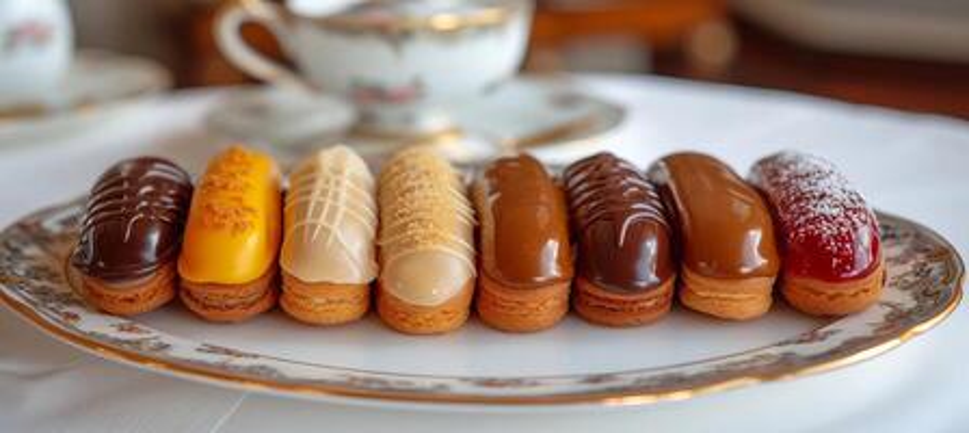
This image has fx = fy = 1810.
1. Tell me the actual length of the saucer at (459, 143). (in m) Just the number.
0.172
2. Tell me the width of the caramel glazed éclair at (329, 239) in the real world. (in m) Just the number.
0.025
3. depth check: the saucer at (459, 143) vs the chocolate glazed éclair at (522, 245), which is farther
saucer
